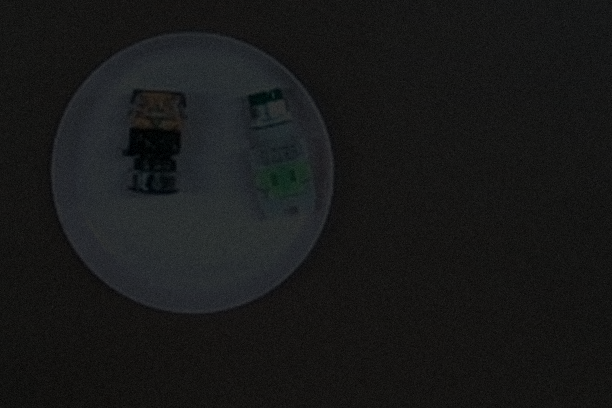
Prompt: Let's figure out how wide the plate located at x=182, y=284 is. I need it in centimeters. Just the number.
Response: 18.7

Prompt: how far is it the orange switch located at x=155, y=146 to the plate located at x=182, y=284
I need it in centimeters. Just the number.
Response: 9.8

